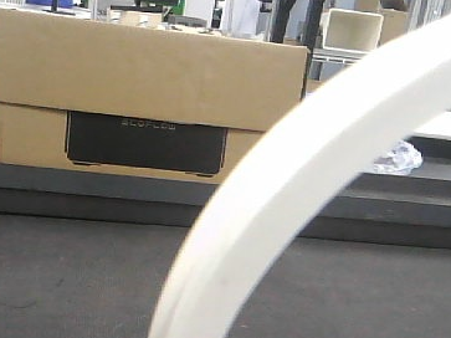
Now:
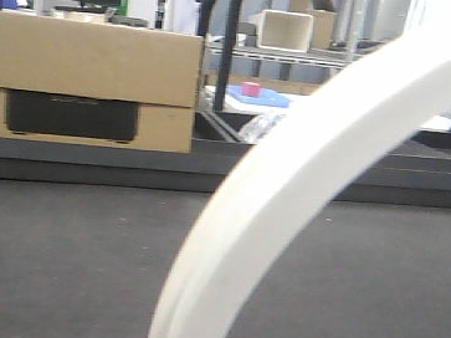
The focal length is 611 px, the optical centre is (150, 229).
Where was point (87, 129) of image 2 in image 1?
[160, 159]
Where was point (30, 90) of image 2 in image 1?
[96, 112]
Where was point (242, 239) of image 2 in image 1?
moved
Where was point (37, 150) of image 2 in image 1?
[102, 184]
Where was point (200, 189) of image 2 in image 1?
hidden
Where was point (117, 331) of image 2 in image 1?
out of view
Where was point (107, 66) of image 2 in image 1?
[187, 84]
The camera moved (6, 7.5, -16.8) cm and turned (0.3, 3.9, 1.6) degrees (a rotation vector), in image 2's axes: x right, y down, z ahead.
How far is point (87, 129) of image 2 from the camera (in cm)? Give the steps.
Same point in image 1: (160, 159)
Lens distortion: small
With the camera's turn undone = (160, 159) rotated by (-0.3, -3.9, -1.6) degrees = (116, 162)
Shift in y = 162 - 129 = 33 px
Pixels from centre = 162 - 229 = -67 px
Depth = (focal length * move down - pixels from centre * move ahead) / shift = (611 * 7.5 - (-67) * (-16.8)) / 33 = (4582.5 - 1125.6) / 33 = 3456.9 / 33 = 104.8 cm
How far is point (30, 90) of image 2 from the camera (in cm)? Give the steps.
Same point in image 1: (96, 112)
Lens distortion: small
With the camera's turn undone = (96, 112) rotated by (-0.3, -3.9, -1.6) degrees = (51, 116)
Shift in y = 116 - 90 = 26 px
Pixels from centre = 116 - 229 = -113 px
Depth = (focal length * move down - pixels from centre * move ahead) / shift = (611 * 7.5 - (-113) * (-16.8)) / 26 = (4582.5 - 1898.4) / 26 = 2684.1 / 26 = 103.2 cm
